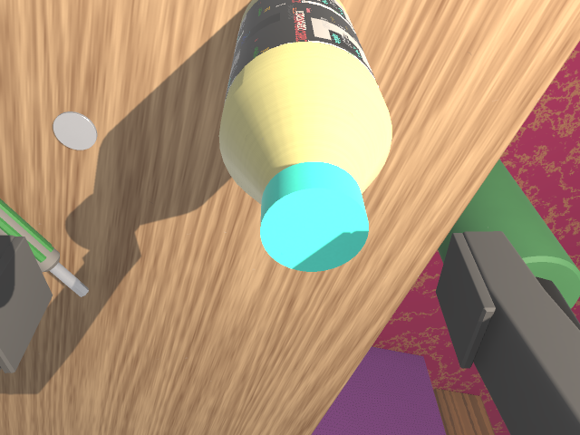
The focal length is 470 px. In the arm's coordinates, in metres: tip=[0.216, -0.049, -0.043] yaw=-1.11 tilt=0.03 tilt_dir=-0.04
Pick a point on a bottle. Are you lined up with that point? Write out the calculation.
Bottle: pixel (304, 130)
Going straight down, the gripper lands at: (251, 147)
Gap right in the image ≈ 0.016 m
Gap up in the image ≈ 0.008 m
Image right, in the arm's axes = (cos(yaw), sin(yaw)) = (cos(-1.11), sin(-1.11)) = (0.445, -0.896)
Image up, in the arm's axes = (-sin(yaw), cos(yaw)) = (0.896, 0.445)
Move = gap right × image right + gap up × image up = 0.016 × (0.445, -0.896) + 0.008 × (0.896, 0.445) = (0.014, -0.011) m
Goal = tip + move = (0.216, -0.049) + (0.014, -0.011) = (0.230, -0.060) m
Distance to move = √(0.014² + (-0.011)²) = 0.018 m
Lined up (within 0.02 m)? 0.018 < 0.02, so yes
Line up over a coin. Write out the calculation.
Coin: pixel (74, 130)
Going straight down, the gripper lands at: (251, 147)
Gap right in the image ≈ -0.116 m
Gap up in the image ≈ -0.062 m (as if seen from straight overhead; perspective puts the point's pixel above the landing spot)
Image right, in the arm's axes = (cos(yaw), sin(yaw)) = (cos(-1.11), sin(-1.11)) = (0.445, -0.896)
Image up, in the arm's axes = (-sin(yaw), cos(yaw)) = (0.896, 0.445)
Move = gap right × image right + gap up × image up = -0.116 × (0.445, -0.896) + (-0.062) × (0.896, 0.445) = (-0.107, 0.076) m
Goal = tip + move = (0.216, -0.049) + (-0.107, 0.076) = (0.109, 0.027) m
Distance to move = √((-0.107)² + 0.076²) = 0.131 m
Lined up already (within 0.02 m)? 0.131 ≥ 0.02, so no
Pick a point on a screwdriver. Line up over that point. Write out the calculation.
Screwdriver: pixel (39, 247)
Going straight down, the gripper lands at: (251, 147)
Gap right in the image ≈ -0.159 m
Gap up in the image ≈ -0.144 m
Image right, in the arm's axes = (cos(yaw), sin(yaw)) = (cos(-1.11), sin(-1.11)) = (0.445, -0.896)
Image up, in the arm's axes = (-sin(yaw), cos(yaw)) = (0.896, 0.445)
Move = gap right × image right + gap up × image up = -0.159 × (0.445, -0.896) + (-0.144) × (0.896, 0.445) = (-0.200, 0.078) m
Goal = tip + move = (0.216, -0.049) + (-0.200, 0.078) = (0.016, 0.029) m
Distance to move = √((-0.200)² + 0.078²) = 0.215 m
Lined up already (within 0.02 m)? 0.215 ≥ 0.02, so no
